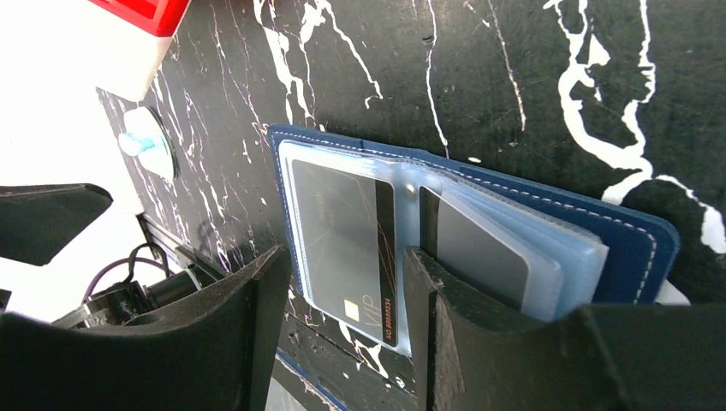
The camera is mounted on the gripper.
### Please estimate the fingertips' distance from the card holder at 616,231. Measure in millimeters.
The card holder at 616,231 lies roughly 92mm from the fingertips.

